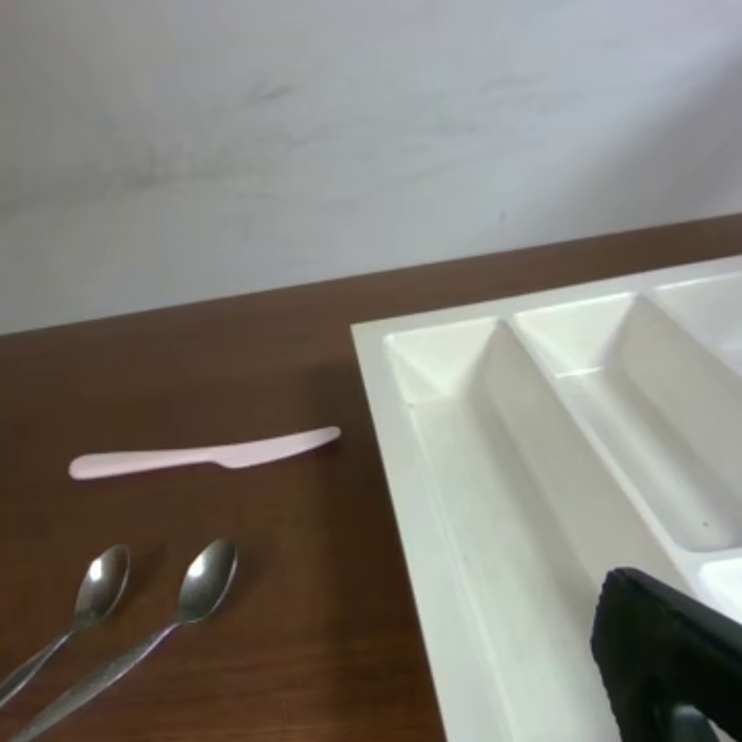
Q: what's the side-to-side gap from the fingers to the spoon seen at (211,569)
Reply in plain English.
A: Seen from the wrist camera, the spoon seen at (211,569) is offset from the fingertips by 1.4 inches to the left.
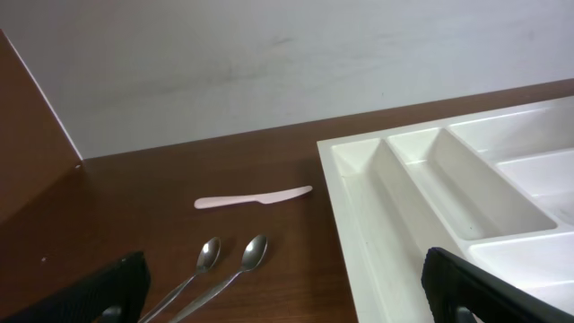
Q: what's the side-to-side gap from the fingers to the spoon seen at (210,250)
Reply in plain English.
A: Seen from the wrist camera, the spoon seen at (210,250) is offset from the fingertips by 3.5 inches to the left.
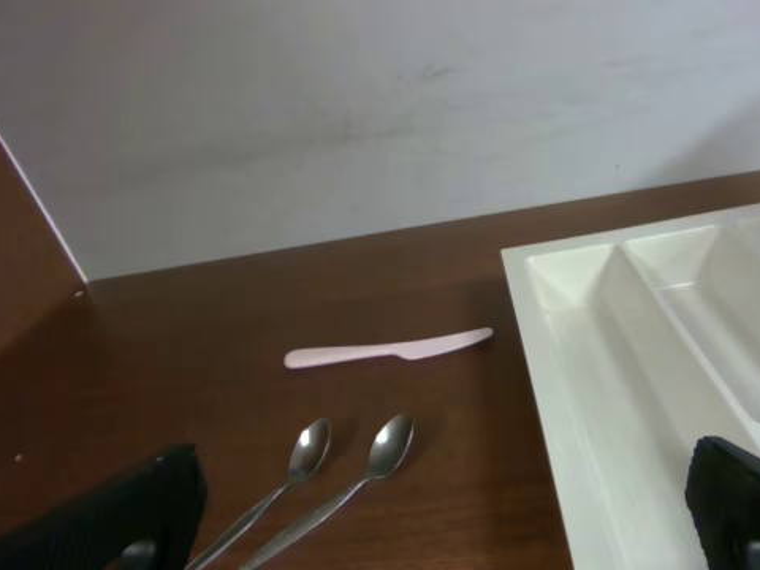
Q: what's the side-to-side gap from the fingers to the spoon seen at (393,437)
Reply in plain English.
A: Seen from the wrist camera, the spoon seen at (393,437) is offset from the fingertips by 1.4 inches to the left.
